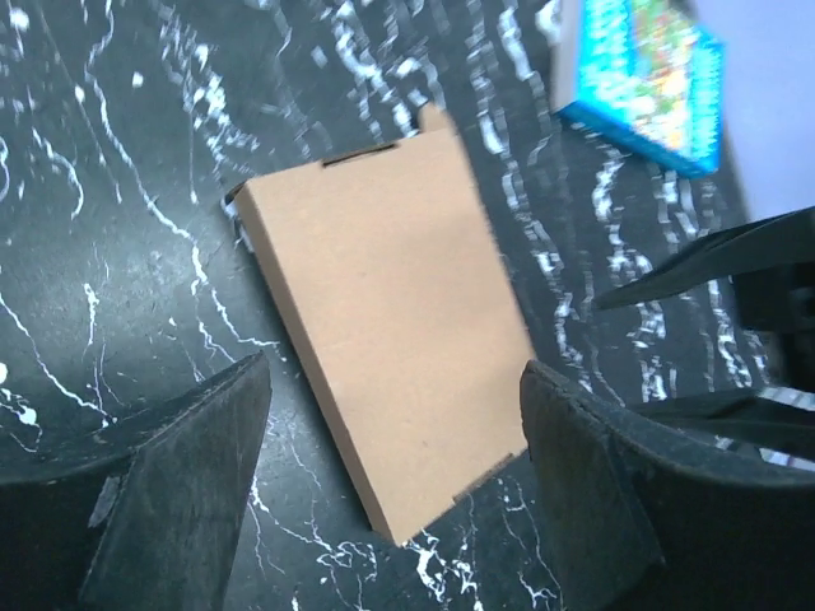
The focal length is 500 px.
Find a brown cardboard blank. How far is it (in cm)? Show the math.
Location: (380, 260)
Opposite edges: (343, 160), (471, 486)
Span in the image = sqrt((471 - 343)^2 + (486 - 160)^2) = 350 px
True span ≈ 19.3 cm
Depth = focal length * true span / span in the image = 500 * 19.3 / 350 = 27.6 cm
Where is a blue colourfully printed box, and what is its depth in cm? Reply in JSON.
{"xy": [638, 70], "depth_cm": 41.8}
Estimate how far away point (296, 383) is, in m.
0.27
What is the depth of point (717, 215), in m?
0.52
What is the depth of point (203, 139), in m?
0.25
